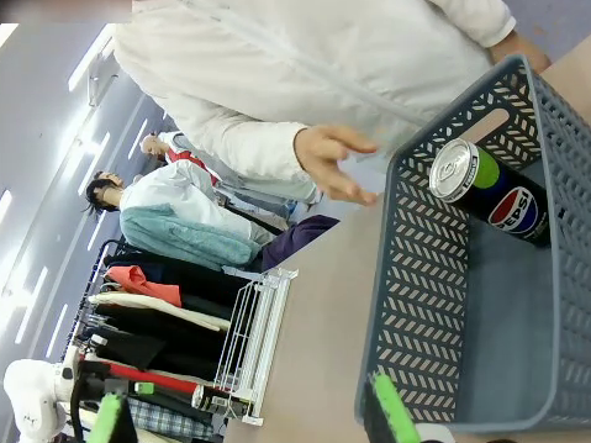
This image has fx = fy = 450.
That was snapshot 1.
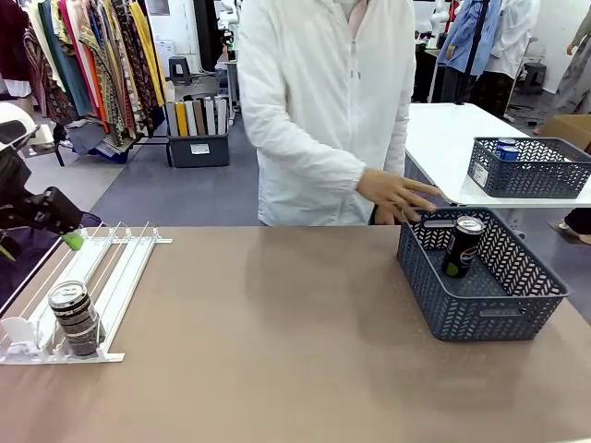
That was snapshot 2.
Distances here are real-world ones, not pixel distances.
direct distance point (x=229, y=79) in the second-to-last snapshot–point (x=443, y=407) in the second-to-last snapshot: 20.4 inches
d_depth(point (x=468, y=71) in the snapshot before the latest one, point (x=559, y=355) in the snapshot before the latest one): 14.1 inches
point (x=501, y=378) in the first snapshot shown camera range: 16.4 inches
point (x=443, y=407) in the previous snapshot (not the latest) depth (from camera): 17.8 inches
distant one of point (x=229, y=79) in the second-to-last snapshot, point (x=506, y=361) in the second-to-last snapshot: Point (x=229, y=79) in the second-to-last snapshot
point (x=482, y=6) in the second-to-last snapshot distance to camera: 21.4 inches
